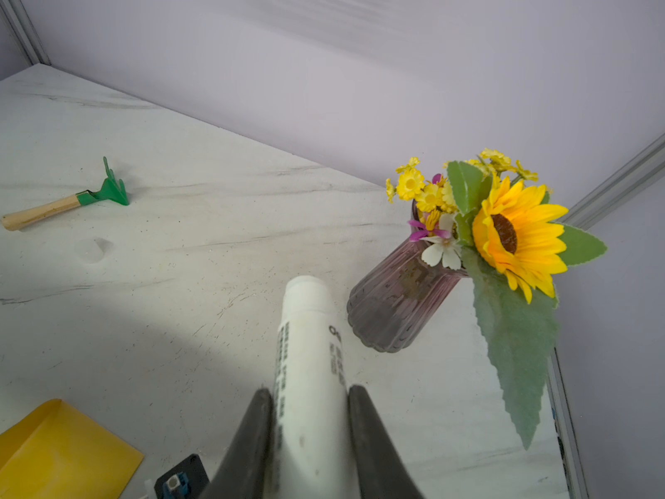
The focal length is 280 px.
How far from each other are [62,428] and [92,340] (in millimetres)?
86

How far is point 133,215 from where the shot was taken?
424mm

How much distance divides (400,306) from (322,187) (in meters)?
0.309

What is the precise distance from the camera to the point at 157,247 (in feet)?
1.328

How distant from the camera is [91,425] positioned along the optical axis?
27.8cm

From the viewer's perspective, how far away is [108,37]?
1.736ft

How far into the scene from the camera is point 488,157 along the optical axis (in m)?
0.235

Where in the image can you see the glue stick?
[309,337]

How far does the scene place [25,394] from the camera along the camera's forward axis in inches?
10.90

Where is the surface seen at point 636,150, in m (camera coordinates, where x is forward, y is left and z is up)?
(0.477, -0.470, 0.144)

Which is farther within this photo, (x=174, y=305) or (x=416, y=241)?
(x=174, y=305)

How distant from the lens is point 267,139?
61.2cm

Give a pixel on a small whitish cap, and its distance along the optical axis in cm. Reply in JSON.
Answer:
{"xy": [91, 250], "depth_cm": 37.6}

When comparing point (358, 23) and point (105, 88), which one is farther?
point (105, 88)

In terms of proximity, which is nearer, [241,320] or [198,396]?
[198,396]

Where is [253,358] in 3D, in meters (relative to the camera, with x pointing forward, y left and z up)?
(0.357, 0.104, -0.131)

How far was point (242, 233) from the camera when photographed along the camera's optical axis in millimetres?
455

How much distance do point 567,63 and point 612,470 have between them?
508 millimetres

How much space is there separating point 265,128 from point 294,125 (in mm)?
69
